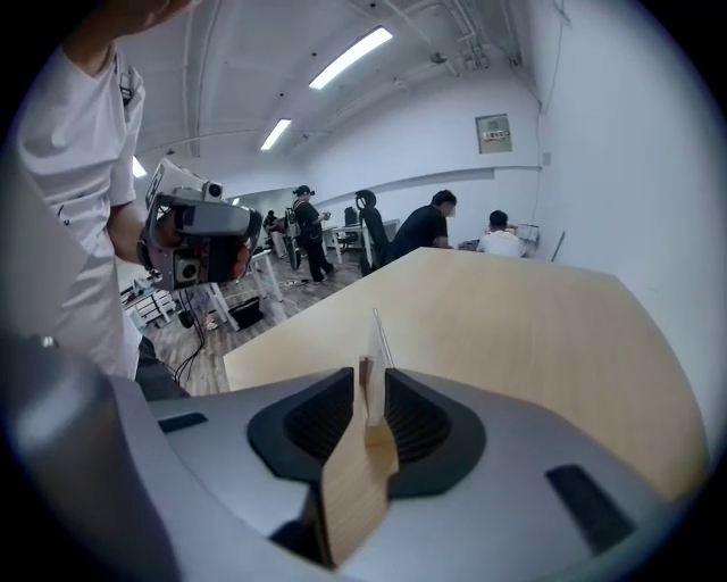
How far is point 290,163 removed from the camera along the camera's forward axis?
14.138 ft

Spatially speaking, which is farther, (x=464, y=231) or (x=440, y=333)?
(x=464, y=231)

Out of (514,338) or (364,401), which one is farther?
(514,338)

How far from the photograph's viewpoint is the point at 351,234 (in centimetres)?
417.7

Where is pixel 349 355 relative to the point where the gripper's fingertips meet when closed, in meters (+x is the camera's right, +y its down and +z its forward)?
(-0.030, 0.083, 0.223)

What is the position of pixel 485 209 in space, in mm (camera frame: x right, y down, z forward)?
(1818, -1201, 2207)

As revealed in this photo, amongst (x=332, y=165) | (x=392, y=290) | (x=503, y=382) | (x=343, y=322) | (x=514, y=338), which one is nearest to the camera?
(x=503, y=382)

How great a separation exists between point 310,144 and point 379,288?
5.511 metres

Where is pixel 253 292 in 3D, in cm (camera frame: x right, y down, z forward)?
(-215.9, 9.8, 290.9)

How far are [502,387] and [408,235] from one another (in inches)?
58.45

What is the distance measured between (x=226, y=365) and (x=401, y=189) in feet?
11.695

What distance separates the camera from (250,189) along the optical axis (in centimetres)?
381.1

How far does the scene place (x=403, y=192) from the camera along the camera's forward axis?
3.022m

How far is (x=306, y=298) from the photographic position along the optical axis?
245.1 centimetres

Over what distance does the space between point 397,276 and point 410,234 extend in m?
1.036

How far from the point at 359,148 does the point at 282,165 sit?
2696mm

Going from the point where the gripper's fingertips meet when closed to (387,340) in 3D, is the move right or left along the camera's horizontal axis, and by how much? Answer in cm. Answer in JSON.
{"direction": "right", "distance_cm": 5.0}

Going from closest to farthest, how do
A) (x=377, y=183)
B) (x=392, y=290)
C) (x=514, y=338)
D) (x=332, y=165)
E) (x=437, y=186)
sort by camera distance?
(x=514, y=338) < (x=392, y=290) < (x=437, y=186) < (x=377, y=183) < (x=332, y=165)

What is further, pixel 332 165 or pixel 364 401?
pixel 332 165

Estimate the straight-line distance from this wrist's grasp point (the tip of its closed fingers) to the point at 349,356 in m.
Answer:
0.237

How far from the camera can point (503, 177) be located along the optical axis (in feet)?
5.887

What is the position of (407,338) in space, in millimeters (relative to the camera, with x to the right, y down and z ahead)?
(83, 106, 347)

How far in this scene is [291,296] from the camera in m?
2.564

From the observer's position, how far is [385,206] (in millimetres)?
3446

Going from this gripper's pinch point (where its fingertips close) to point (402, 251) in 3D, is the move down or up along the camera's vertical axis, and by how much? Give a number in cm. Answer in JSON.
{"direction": "up", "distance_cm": 39.4}

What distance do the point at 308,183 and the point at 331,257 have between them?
105.78 inches

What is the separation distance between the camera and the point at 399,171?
2818 mm
